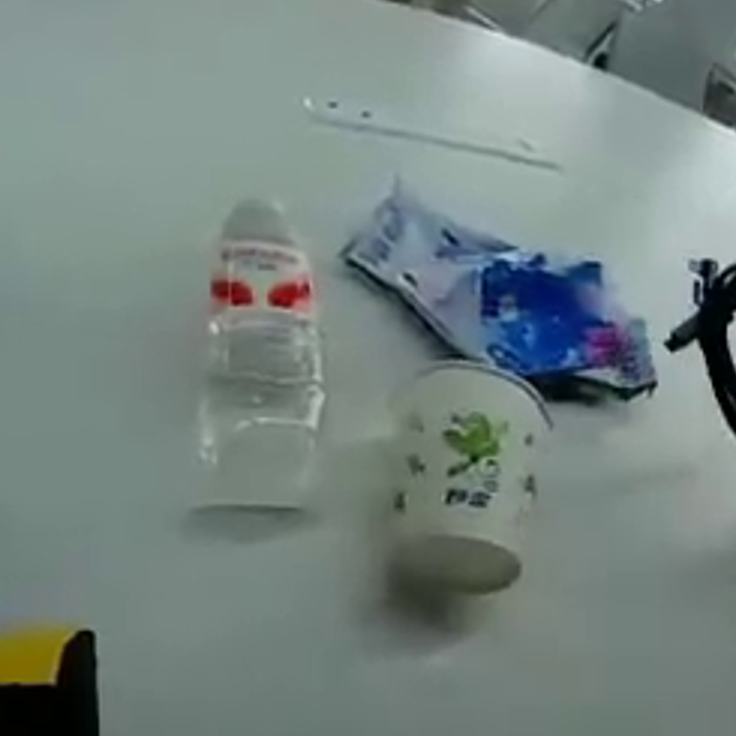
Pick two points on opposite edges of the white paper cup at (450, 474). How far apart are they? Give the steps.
Actual size ≈ 5.7 cm
Edge pixels: (394, 463), (536, 492)
Size in the image = √((536 - 394)² + (492 - 463)²) = 145 px
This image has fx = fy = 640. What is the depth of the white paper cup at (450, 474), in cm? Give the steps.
Distance from the camera = focal length · actual size / size in the image = 640 · 5.7 / 145 = 25.2 cm
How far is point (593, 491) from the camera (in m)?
0.335
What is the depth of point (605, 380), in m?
0.380
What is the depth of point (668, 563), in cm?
31.8
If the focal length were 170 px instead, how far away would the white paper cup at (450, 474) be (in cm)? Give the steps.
Distance from the camera = focal length · actual size / size in the image = 170 · 5.7 / 145 = 6.7 cm
